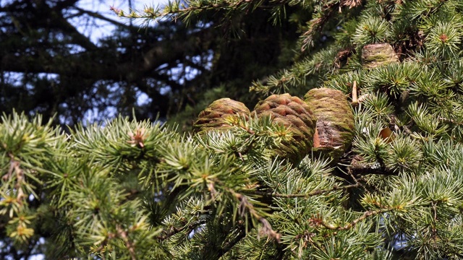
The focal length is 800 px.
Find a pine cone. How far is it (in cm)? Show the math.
Location: (331, 121)
Edge pixels: (325, 88), (337, 159)
Size in the image = √((337 - 325)² + (159 - 88)²) = 72 px
Actual size ≈ 8.4 cm
Distance = focal length · actual size / size in the image = 800 · 8.4 / 72 = 93.3 cm
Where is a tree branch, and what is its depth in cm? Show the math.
Location: (305, 194)
Edge pixels: (250, 193), (360, 185)
Size in the image = √((360 - 250)² + (193 - 185)²) = 110 px
Actual size ≈ 11.0 cm
Distance = focal length · actual size / size in the image = 800 · 11.0 / 110 = 80.0 cm
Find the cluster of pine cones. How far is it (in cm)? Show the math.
Location: (299, 117)
Edge pixels: (200, 113), (352, 127)
Size in the image = √((352 - 200)² + (127 - 113)²) = 153 px
Actual size ≈ 16.7 cm
Distance = focal length · actual size / size in the image = 800 · 16.7 / 153 = 87.3 cm
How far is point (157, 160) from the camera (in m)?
0.71
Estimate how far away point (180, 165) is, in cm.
69.4
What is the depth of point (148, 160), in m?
0.71
